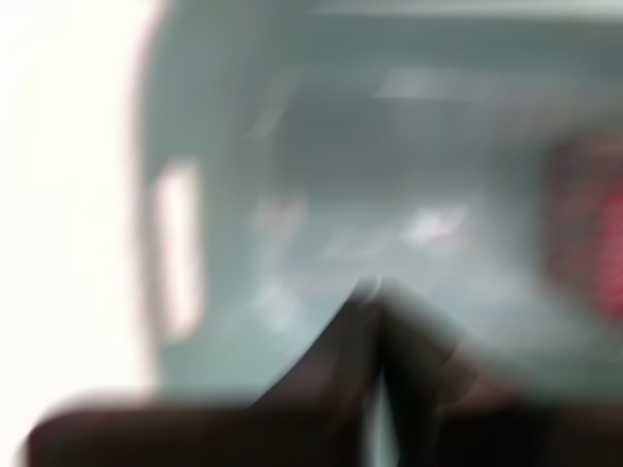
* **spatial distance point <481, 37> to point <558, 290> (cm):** 10.4
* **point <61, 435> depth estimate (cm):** 3.7
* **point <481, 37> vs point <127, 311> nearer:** point <481, 37>
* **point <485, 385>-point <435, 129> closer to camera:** point <485, 385>
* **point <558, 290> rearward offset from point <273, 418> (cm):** 13.5
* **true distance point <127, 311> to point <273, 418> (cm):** 18.0
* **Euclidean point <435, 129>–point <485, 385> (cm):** 13.0
